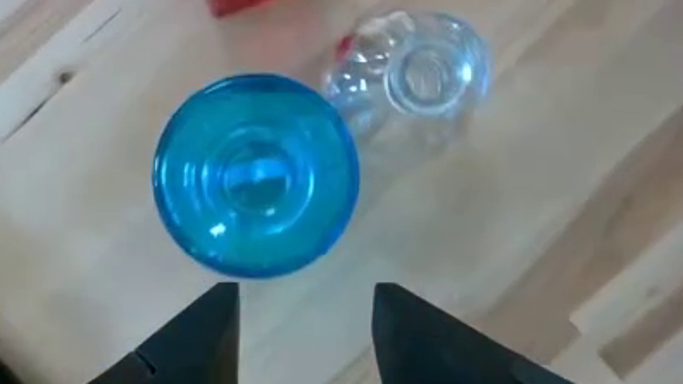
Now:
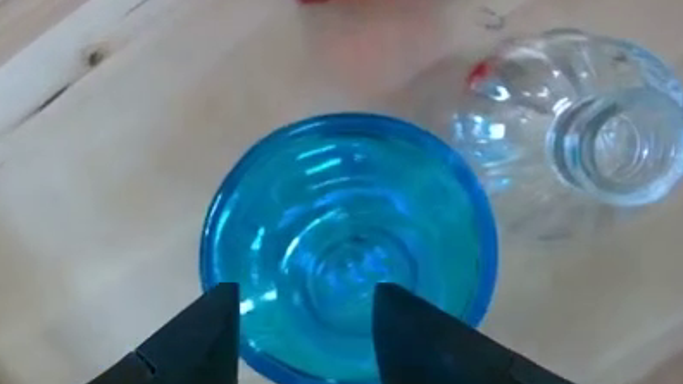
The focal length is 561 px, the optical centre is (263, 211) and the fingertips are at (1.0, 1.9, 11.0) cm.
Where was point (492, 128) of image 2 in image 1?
[358, 82]
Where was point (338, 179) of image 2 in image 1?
[242, 119]
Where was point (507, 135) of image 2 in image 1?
[367, 85]
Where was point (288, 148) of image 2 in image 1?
[205, 104]
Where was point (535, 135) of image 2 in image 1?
[381, 81]
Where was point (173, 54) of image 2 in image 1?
[125, 67]
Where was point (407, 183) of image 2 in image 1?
[289, 116]
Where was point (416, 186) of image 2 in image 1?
[296, 118]
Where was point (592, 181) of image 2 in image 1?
[413, 103]
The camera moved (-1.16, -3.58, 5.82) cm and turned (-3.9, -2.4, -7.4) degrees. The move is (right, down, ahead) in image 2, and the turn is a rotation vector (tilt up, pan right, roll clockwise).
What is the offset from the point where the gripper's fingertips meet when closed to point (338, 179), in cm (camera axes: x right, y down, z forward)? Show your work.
Match in image 1: (242, 119)
Lens distortion: small
With the camera's turn undone = (242, 119) rotated by (3.9, 2.4, 7.4) degrees = (280, 79)
Parallax in y = 79 - 179 = -100 px
Pixels from centre = 79 - 211 = -132 px
Depth = (focal length * move down - pixels from centre * move ahead) / parallax = (561 * (-3.58) - (-132) * 5.82) / (-100) = (-2008.38 - (-768.24)) / (-100) = -1240.14 / (-100) = 12.4 cm
Right of the camera = (x - centre x) * depth / focal length = (338 - 263) * 12.4 / 561 = 1.7 cm
Down from the camera = (y - centre y) * depth / focal length = (179 - 211) * 12.4 / 561 = -0.7 cm
From the fingertips = (right, down, depth) - fingertips = (1.7, -0.7, 12.4) - (1.0, 1.9, 11.0) = (0.7, -2.6, 1.4) cm
Between the fingers? no
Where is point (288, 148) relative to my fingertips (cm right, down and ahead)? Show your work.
Match in image 1: (205, 104)
Lens distortion: small
With the camera's turn undone = (205, 104) rotated by (3.9, 2.4, 7.4) degrees = (245, 59)
Parallax in y = 59 - 148 = -89 px
Pixels from centre = 59 - 211 = -152 px
Depth = (focal length * move down - pixels from centre * move ahead) / parallax = (561 * (-3.58) - (-152) * 5.82) / (-89) = (-2008.38 - (-884.64)) / (-89) = -1123.74 / (-89) = 12.6 cm
Right of the camera = (x - centre x) * depth / focal length = (288 - 263) * 12.6 / 561 = 0.6 cm
Down from the camera = (y - centre y) * depth / focal length = (148 - 211) * 12.6 / 561 = -1.4 cm
From the fingertips = (right, down, depth) - fingertips = (0.6, -1.4, 12.6) - (1.0, 1.9, 11.0) = (-0.4, -3.3, 1.6) cm
Between the fingers? no
